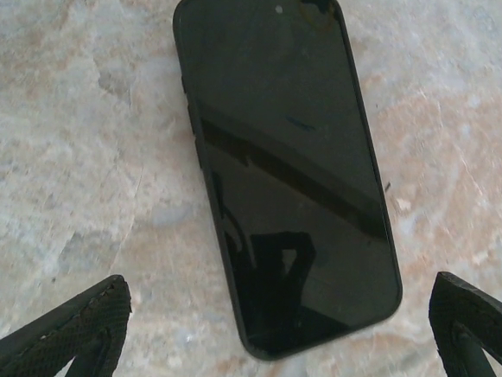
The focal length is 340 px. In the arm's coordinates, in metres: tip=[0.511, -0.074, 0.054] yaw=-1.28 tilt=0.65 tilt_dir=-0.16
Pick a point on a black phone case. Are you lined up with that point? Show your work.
Black phone case: pixel (256, 352)
Where the gripper would land if lowered straight down: (248, 269)
Gap right in the picture ~ 0.004 m
Gap up in the picture ~ -0.032 m
Picture right, in the arm's axes = (cos(yaw), sin(yaw)) = (cos(-1.28), sin(-1.28)) = (0.287, -0.958)
Picture up, in the arm's axes = (-sin(yaw), cos(yaw)) = (0.958, 0.287)
Move = gap right * picture right + gap up * picture up = 0.004 * (0.287, -0.958) + (-0.032) * (0.958, 0.287) = (-0.030, -0.013) m
Goal = tip + move = (0.511, -0.074) + (-0.030, -0.013) = (0.481, -0.087) m
Distance to move = sqrt((-0.030)**2 + (-0.013)**2) = 0.033 m
Lined up (within 0.02 m)? 0.033 >= 0.02, so no
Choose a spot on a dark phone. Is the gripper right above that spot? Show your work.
Dark phone: pixel (277, 111)
Where the gripper would land if lowered straight down: (248, 269)
Gap right in the picture ~ 0.012 m
Gap up in the picture ~ 0.063 m
Picture right, in the arm's axes = (cos(yaw), sin(yaw)) = (cos(-1.28), sin(-1.28)) = (0.287, -0.958)
Picture up, in the arm's axes = (-sin(yaw), cos(yaw)) = (0.958, 0.287)
Move = gap right * picture right + gap up * picture up = 0.012 * (0.287, -0.958) + 0.063 * (0.958, 0.287) = (0.064, 0.007) m
Goal = tip + move = (0.511, -0.074) + (0.064, 0.007) = (0.575, -0.067) m
Distance to move = sqrt(0.064**2 + 0.007**2) = 0.064 m
Lined up (within 0.02 m)? 0.064 >= 0.02, so no
